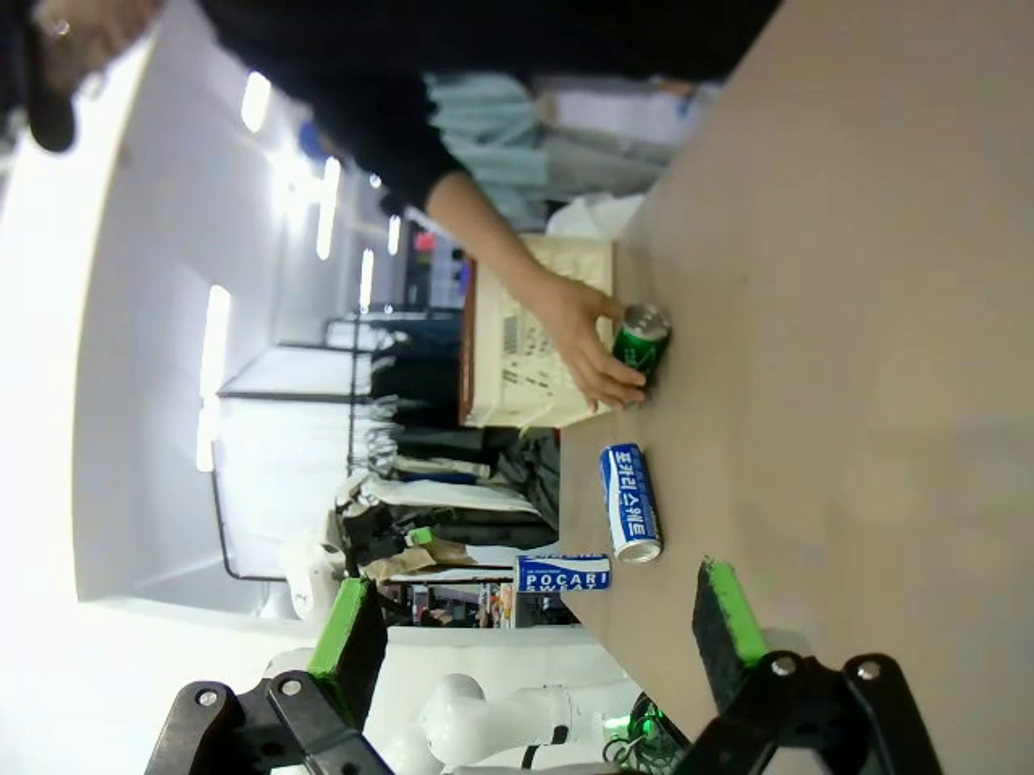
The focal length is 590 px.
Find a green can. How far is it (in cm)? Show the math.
Pixel: (640, 343)
Edge pixels: (632, 365), (654, 306)
Size in pixels = sqrt((654 - 632)**2 + (365 - 306)**2) = 63 px
Actual size ~ 7.0 cm
Distance from the camera = focal length * actual size / size in pixels = 590 * 7.0 / 63 = 65.6 cm
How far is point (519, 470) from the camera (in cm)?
200.6
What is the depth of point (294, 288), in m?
4.069
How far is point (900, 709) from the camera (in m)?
0.077
